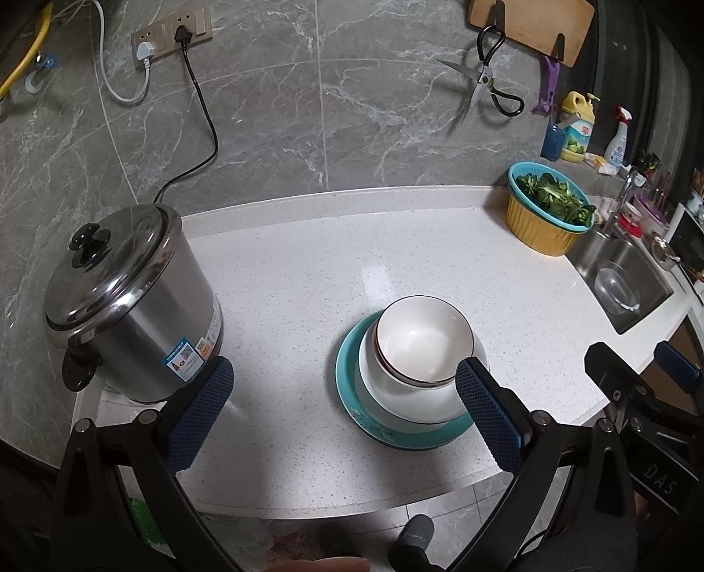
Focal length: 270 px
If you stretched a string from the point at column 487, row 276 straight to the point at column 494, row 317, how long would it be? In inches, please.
It comes to 4.1 in.
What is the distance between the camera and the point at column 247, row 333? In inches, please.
Maybe 16.6 in.
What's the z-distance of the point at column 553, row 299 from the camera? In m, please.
Maybe 0.455 m.
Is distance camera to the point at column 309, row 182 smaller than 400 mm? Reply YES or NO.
NO
